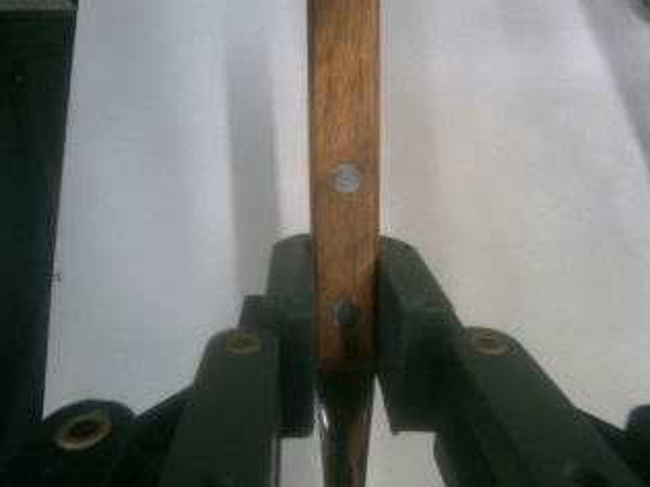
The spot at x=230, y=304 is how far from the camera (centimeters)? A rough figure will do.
about 15 cm

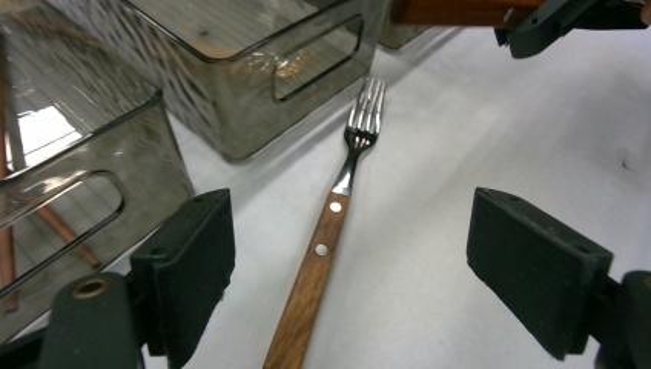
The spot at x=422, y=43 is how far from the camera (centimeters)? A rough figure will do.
about 32 cm

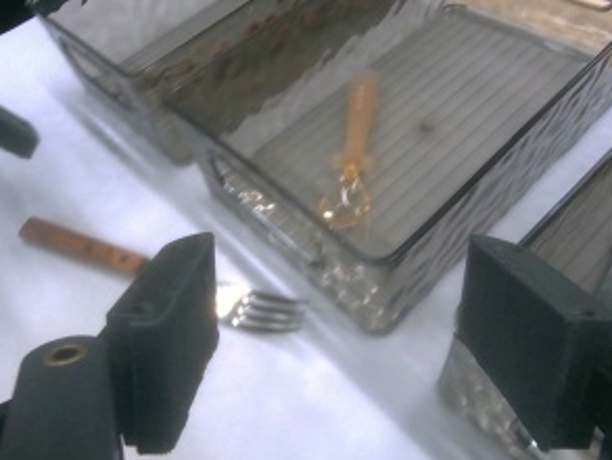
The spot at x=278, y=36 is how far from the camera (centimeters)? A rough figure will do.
about 27 cm

